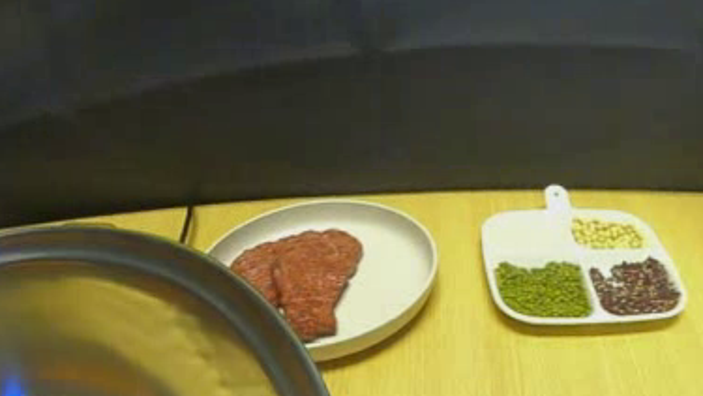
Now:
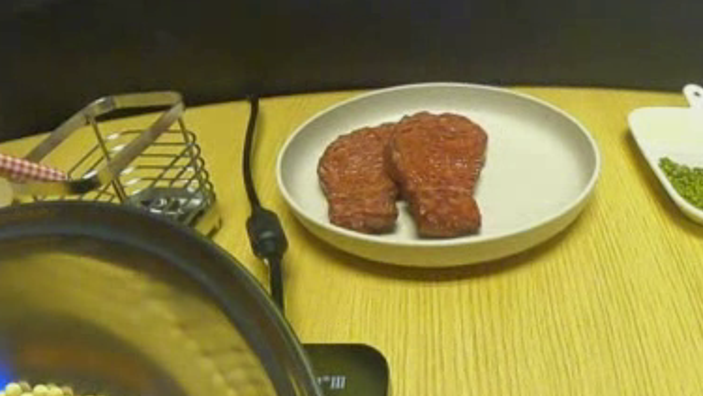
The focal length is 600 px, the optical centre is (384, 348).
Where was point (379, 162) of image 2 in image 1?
[267, 276]
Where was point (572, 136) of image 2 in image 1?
[425, 247]
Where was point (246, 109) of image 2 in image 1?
[183, 215]
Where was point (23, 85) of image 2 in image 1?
[5, 193]
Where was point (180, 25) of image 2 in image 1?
[127, 145]
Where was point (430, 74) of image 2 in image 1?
[329, 186]
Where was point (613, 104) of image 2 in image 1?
[483, 207]
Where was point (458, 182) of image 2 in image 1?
[325, 293]
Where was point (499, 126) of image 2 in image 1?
[373, 238]
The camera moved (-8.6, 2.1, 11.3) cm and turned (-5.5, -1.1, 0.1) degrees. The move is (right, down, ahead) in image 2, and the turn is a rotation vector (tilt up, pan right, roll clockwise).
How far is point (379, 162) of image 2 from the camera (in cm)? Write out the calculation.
Same point in image 1: (267, 276)
Lens distortion: too large to triangulate
Depth by eye ≈ 36.9 cm
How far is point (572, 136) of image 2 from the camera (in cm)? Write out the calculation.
Same point in image 1: (425, 247)
Lens distortion: too large to triangulate
Depth by eye ≈ 37.3 cm
